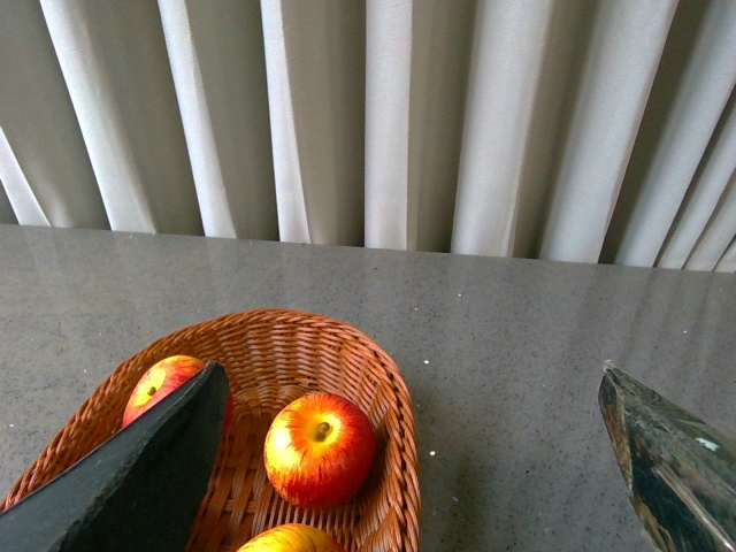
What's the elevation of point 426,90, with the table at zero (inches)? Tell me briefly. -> Measured up from the table, point 426,90 is at 8.9 inches.
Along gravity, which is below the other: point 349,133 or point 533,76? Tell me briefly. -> Of point 349,133 and point 533,76, point 349,133 is lower.
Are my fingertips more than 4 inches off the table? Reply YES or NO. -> YES
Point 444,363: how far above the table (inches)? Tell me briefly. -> Measured up from the table, point 444,363 is at 0.0 inches.
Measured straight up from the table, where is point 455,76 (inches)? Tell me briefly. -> Measured up from the table, point 455,76 is at 9.4 inches.
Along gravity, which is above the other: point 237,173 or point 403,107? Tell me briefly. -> Of point 237,173 and point 403,107, point 403,107 is higher.
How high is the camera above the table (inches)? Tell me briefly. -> The camera is 12.4 inches above the table.
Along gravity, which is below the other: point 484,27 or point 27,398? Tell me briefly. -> The one that's lower is point 27,398.
